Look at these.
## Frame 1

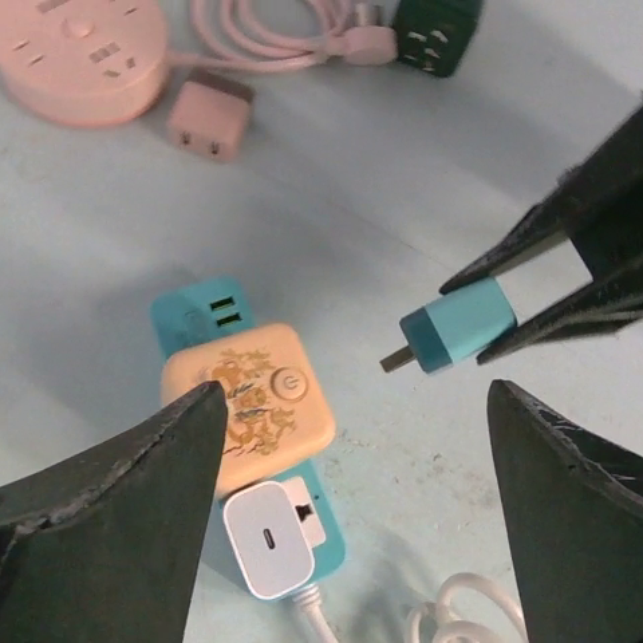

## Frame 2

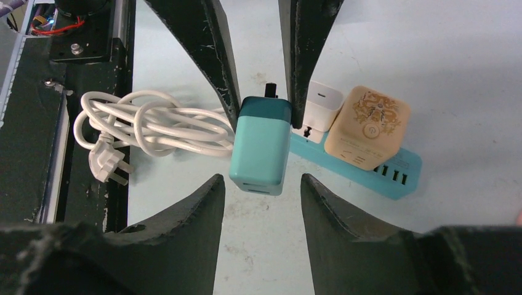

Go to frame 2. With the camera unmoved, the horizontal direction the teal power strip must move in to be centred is left.
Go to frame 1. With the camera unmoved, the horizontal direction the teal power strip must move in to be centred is right.
